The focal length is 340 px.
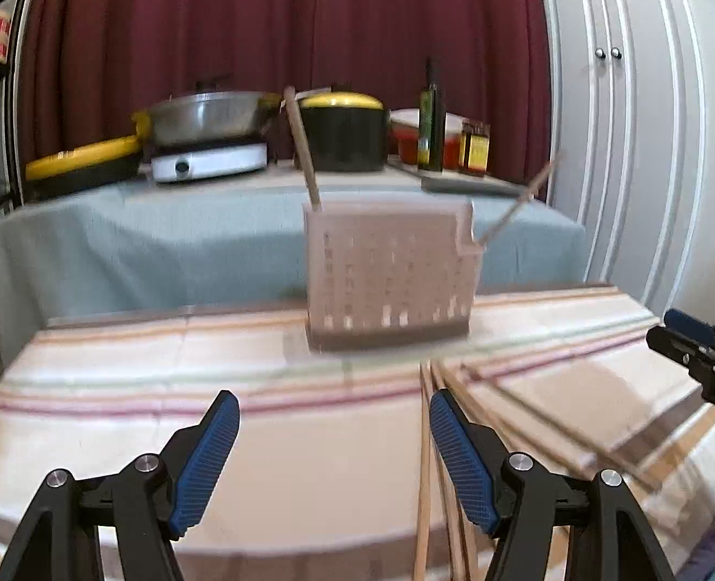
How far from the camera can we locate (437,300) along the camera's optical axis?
341 mm

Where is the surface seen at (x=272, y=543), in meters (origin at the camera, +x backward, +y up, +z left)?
(-0.154, -0.151, 0.049)

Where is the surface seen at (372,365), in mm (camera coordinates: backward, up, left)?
(-322, -73, -15)

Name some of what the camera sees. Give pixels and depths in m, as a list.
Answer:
- striped cloth (116, 449): 0.194 m
- utensil basket (389, 281): 0.318 m
- loose chopsticks (425, 476): 0.206 m
- covered table (144, 243): 0.457 m

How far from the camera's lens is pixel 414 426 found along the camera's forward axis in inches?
9.92

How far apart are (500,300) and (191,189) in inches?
22.12

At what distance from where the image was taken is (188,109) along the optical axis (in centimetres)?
46.6

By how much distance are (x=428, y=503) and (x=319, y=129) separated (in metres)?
0.643

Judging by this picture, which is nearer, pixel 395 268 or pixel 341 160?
pixel 395 268

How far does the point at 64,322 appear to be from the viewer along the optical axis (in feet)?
1.157

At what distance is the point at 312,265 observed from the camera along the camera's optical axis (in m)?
0.299

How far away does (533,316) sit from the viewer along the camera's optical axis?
424 mm

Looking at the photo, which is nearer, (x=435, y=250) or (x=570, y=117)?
(x=435, y=250)

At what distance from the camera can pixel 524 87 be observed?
0.817m

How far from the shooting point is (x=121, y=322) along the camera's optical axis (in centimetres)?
36.5

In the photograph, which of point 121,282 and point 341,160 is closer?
point 121,282

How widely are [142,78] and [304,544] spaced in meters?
1.145

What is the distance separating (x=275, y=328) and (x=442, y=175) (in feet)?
1.638
